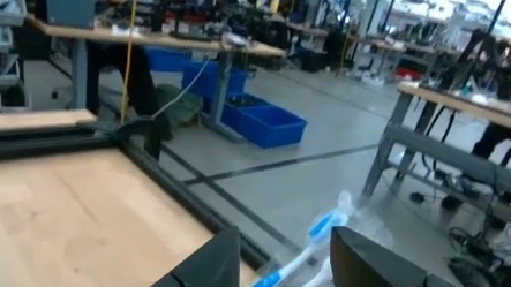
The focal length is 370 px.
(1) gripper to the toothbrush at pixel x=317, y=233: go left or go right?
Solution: The toothbrush at pixel x=317, y=233? right.
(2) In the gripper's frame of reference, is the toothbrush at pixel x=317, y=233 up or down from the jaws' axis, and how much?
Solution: Move the gripper 6.9 cm down.
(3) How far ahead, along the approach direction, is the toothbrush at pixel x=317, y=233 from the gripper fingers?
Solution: 12.7 cm along the approach axis.
